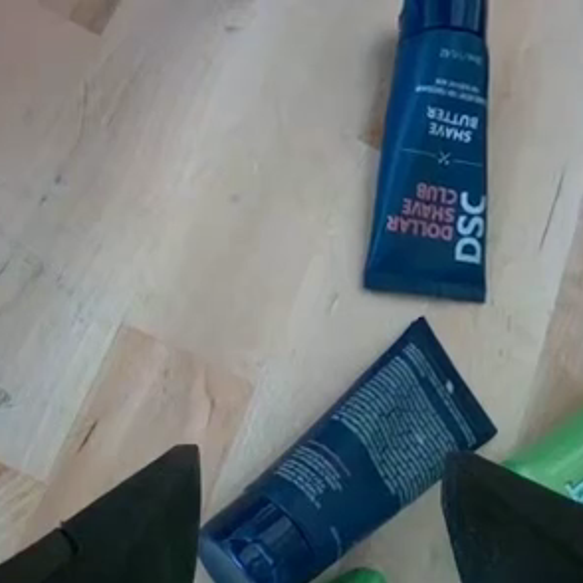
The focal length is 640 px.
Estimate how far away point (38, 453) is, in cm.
16.7
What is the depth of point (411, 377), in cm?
19.4
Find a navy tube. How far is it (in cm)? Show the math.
Pixel: (429, 234)
Endpoints: (380, 150), (485, 151)
Size in the image = sqrt((485 - 380)**2 + (151 - 150)**2) = 105 px
Real size ~ 3.6 cm
Depth = focal length * real size / size in the image = 640 * 3.6 / 105 = 21.9 cm
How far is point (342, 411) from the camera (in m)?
0.180
